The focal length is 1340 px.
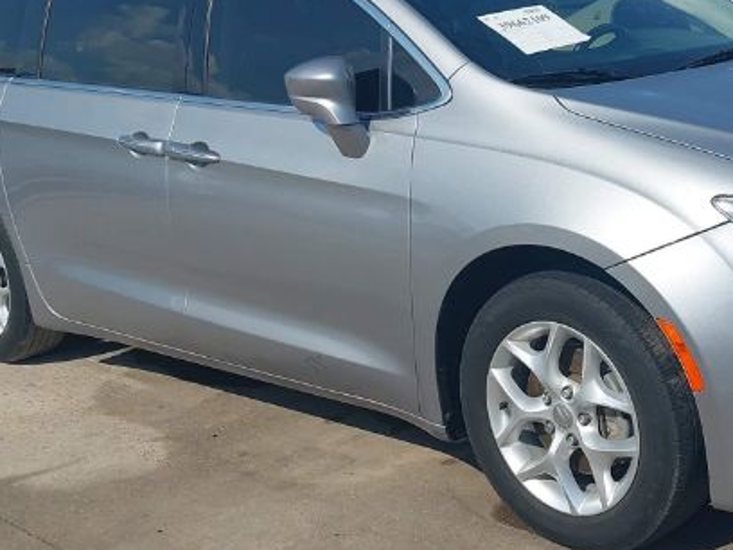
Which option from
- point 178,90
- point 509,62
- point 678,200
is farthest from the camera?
point 178,90

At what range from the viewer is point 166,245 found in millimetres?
4782

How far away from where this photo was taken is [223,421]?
16.8 feet

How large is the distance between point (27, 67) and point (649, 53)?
8.65 ft

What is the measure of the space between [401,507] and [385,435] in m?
0.63

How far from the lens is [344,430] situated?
4.89 meters

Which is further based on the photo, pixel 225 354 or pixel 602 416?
pixel 225 354

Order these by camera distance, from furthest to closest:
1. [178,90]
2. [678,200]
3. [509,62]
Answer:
[178,90]
[509,62]
[678,200]

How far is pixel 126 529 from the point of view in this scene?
4237 mm

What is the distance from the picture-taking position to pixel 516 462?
377 cm

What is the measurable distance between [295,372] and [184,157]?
826 millimetres

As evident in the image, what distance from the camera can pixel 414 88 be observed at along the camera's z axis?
3950mm

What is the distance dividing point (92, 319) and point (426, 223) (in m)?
1.98

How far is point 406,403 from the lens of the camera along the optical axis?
407 centimetres

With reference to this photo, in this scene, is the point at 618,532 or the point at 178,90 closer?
the point at 618,532

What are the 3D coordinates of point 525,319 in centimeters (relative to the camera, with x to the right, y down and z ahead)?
(43, 12, 358)

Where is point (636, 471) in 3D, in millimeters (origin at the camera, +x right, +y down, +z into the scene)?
(697, 508, 3428)

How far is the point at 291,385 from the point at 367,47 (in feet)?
3.90

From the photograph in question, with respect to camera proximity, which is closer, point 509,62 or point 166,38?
point 509,62

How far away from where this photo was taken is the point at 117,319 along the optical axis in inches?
204

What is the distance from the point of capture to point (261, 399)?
531cm

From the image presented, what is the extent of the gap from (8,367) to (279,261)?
2207mm

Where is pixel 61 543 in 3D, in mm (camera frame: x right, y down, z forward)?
(-909, 806, 4177)
